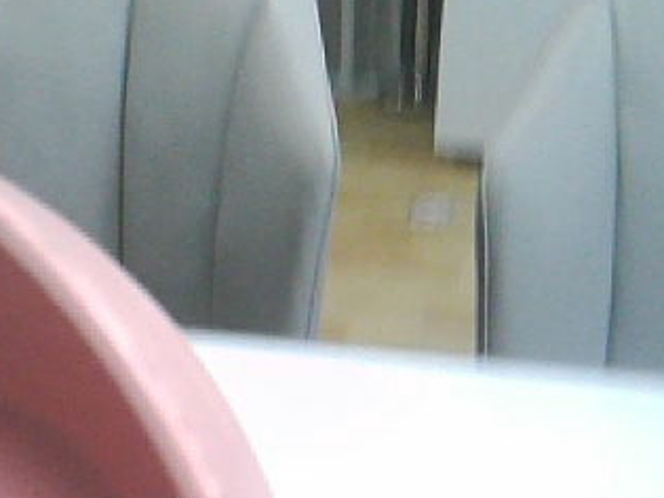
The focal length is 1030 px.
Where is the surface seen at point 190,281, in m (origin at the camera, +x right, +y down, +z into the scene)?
(-0.140, 0.032, 1.019)

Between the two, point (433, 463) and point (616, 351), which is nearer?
point (433, 463)

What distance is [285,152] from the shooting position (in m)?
0.89

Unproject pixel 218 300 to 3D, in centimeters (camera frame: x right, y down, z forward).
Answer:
(-11.1, 5.0, 99.8)

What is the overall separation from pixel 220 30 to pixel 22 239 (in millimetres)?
907

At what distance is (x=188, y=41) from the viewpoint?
38.94 inches

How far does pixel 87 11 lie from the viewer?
40.28 inches

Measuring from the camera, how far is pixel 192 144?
0.99m

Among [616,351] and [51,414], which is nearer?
[51,414]

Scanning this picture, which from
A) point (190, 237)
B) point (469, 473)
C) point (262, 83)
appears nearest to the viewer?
point (469, 473)

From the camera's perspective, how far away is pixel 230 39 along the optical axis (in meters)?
0.96

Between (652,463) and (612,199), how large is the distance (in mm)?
470

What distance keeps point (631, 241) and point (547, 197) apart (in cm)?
11.5

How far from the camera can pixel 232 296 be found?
97.9cm

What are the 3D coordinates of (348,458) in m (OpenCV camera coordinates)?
(0.008, 0.098, 0.476)

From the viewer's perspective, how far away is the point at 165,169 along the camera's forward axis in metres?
1.01

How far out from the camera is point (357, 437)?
49.2cm

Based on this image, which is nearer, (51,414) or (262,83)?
(51,414)

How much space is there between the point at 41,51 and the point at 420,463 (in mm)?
700

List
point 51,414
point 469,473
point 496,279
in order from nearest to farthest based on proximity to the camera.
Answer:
point 51,414 → point 469,473 → point 496,279

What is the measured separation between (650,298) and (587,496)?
1.740 ft

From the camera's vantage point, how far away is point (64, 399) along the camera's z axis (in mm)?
136

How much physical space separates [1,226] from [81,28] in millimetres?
981
